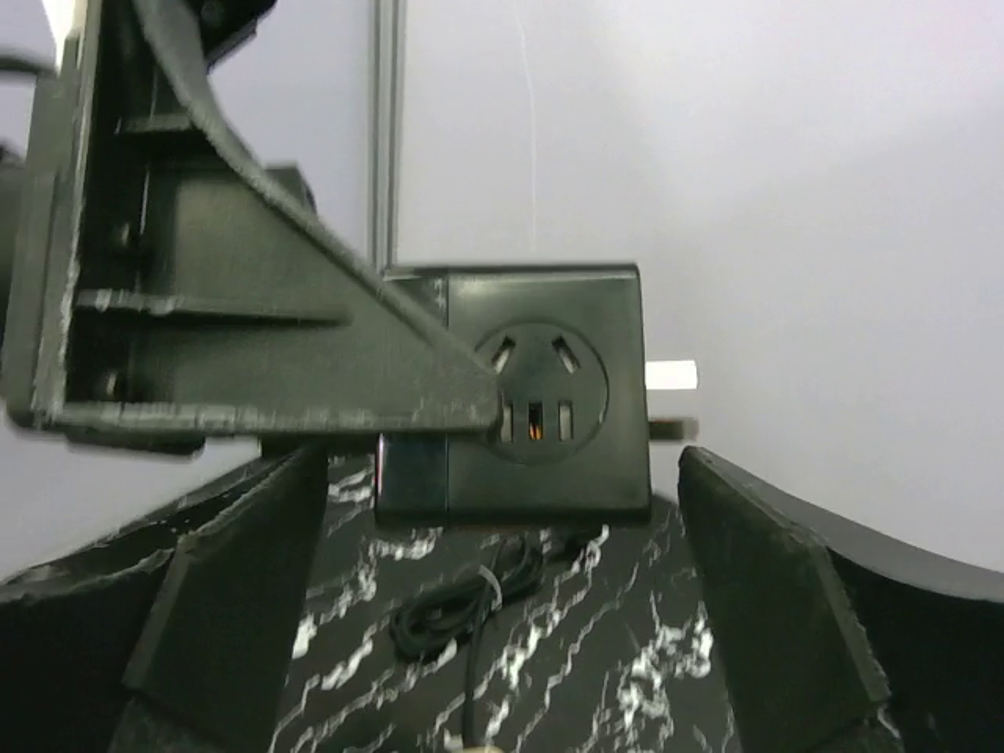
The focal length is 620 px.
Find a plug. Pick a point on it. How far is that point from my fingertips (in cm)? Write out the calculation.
Where the fingertips would meet: at (500, 463), depth ≈ 14.9 cm
Plug: at (562, 458), depth ≈ 12.7 cm
Ahead = object depth - fingertip depth = 12.7 - 14.9 = -2.2 cm
Right of the fingertips ≈ 1.3 cm
Down from the fingertips ≈ -0.4 cm
Total distance = √(ahead² + right² + down²) = √((-2.2)² + 1.3² + (-0.4)²) = 2.6 cm
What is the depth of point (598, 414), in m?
0.129
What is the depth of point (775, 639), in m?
0.095
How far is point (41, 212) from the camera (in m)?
0.110
